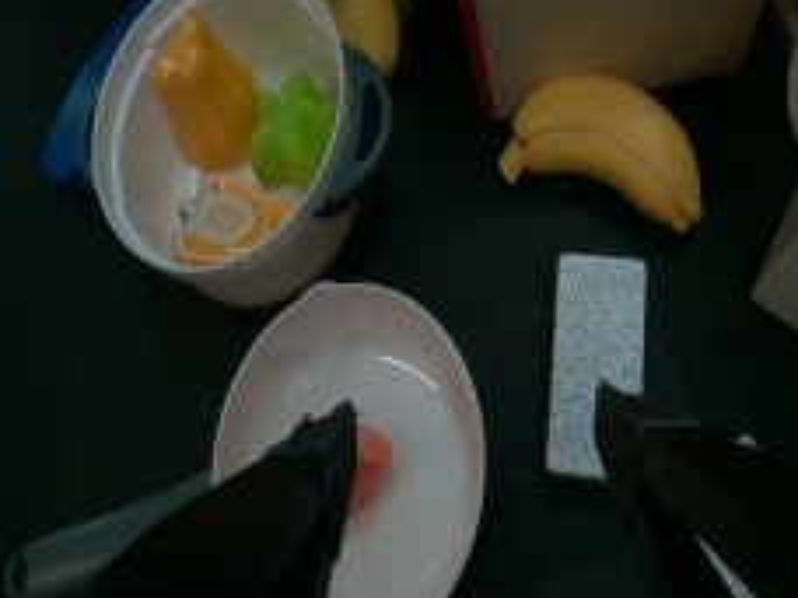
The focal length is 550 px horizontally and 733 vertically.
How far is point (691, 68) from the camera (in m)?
0.266
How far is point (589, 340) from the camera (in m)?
0.248
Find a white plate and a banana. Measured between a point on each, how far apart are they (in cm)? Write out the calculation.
White plate: pixel (376, 347), depth: about 26.3 cm
Banana: pixel (610, 131), depth: about 25.5 cm
Gap in the image plane: about 13.3 cm
Depth gap = 26.3 - 25.5 = 0.8 cm
Distance = sqrt(gap in the image plane^2 + depth gap^2) = sqrt(13.3^2 + 0.8^2) = 13.3 cm
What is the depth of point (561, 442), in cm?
23.9
